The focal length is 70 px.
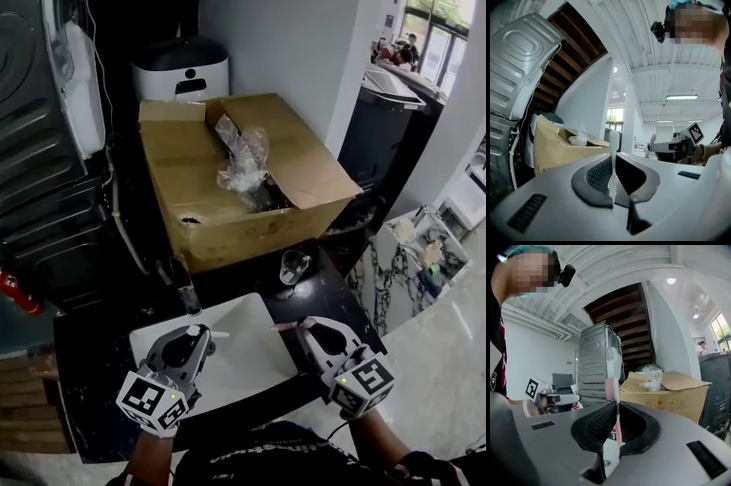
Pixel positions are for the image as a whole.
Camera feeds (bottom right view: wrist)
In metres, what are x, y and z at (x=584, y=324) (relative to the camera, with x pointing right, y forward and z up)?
(-0.815, 1.985, 1.254)

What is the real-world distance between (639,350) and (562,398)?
2.060 m

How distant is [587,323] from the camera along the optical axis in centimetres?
170.8

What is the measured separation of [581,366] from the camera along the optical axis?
982mm

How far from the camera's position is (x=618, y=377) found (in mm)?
923

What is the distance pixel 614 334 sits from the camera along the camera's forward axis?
1.109 m

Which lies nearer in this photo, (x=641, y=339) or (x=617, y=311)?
(x=617, y=311)

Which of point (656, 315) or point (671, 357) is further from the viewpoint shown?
point (656, 315)

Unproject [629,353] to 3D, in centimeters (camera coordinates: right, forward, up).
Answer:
(59.4, 210.0, 38.6)

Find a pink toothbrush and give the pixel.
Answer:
(612,388)

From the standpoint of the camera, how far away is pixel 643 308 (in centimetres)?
115.3

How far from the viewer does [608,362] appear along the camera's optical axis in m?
0.839

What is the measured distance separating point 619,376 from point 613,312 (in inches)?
55.40

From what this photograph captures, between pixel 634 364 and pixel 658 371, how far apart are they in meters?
1.927

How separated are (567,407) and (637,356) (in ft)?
7.217

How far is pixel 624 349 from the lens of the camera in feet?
6.946

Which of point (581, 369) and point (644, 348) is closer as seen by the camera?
point (581, 369)

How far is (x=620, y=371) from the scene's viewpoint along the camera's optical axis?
99.1 centimetres
